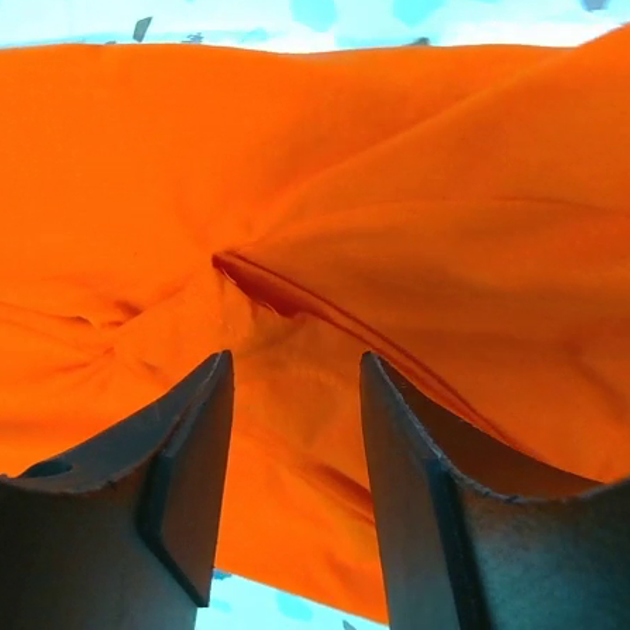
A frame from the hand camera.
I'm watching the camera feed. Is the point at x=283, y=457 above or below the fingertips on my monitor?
In the 2D image, the point at x=283, y=457 is below the fingertips.
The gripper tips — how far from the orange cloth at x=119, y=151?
The orange cloth at x=119, y=151 is 105 mm away.
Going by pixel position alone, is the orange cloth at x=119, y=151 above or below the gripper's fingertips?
The orange cloth at x=119, y=151 appears above the gripper's fingertips in the 2D image.
